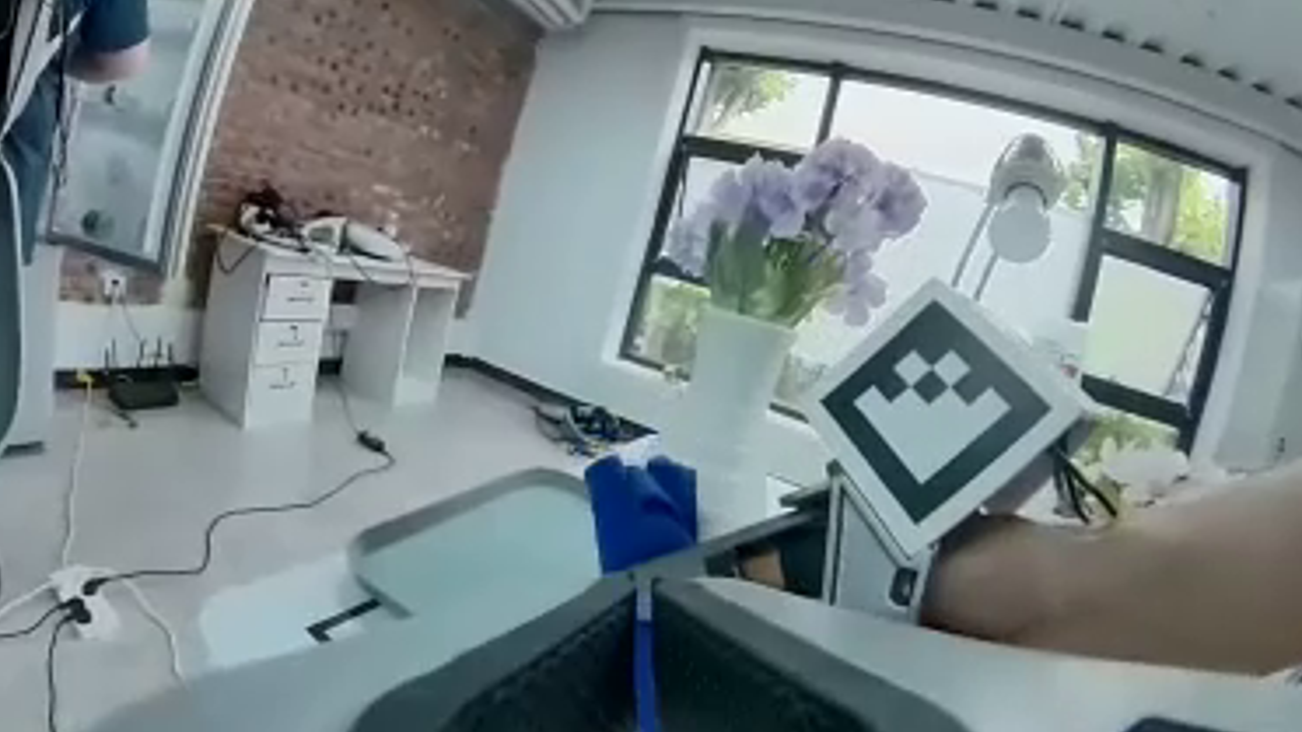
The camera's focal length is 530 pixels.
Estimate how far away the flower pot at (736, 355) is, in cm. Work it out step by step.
True size ≈ 8.8 cm
Edge pixels: (705, 472), (749, 320)
Size in pixels = √((749 - 705)² + (472 - 320)²) = 158 px
Distance from the camera = focal length · true size / size in pixels = 530 · 8.8 / 158 = 29.5 cm
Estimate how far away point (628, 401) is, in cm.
333.0
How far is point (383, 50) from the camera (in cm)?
251.0
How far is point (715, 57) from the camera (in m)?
3.38
